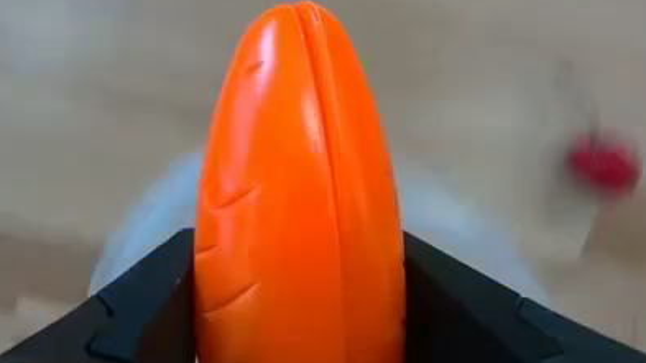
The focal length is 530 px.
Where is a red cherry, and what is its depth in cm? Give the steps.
Pixel: (600, 158)
Edges: (573, 146), (638, 178)
Apparent span = sqrt((638 - 573)^2 + (178 - 146)^2) = 72 px
Actual span ≈ 2.7 cm
Depth = focal length * actual span / apparent span = 530 * 2.7 / 72 = 19.9 cm
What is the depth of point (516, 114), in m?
0.208
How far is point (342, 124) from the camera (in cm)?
8.1
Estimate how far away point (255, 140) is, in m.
0.082
